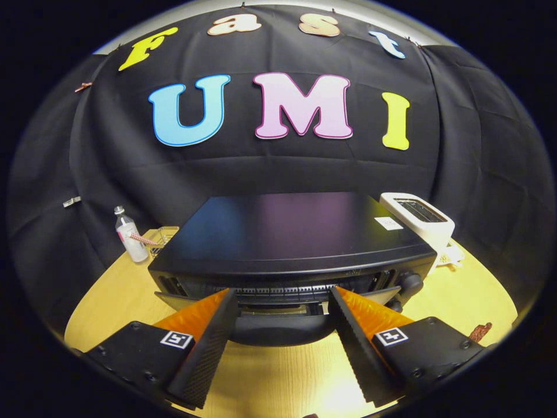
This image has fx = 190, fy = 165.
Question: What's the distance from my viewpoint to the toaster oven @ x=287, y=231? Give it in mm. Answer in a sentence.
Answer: I'd estimate 230 millimeters.

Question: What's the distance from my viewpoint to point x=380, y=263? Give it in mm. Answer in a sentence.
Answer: I'd estimate 162 millimeters.

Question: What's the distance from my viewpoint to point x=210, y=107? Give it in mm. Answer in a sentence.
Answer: I'd estimate 563 millimeters.

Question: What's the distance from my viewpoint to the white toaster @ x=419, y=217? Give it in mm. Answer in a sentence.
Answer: I'd estimate 320 millimeters.

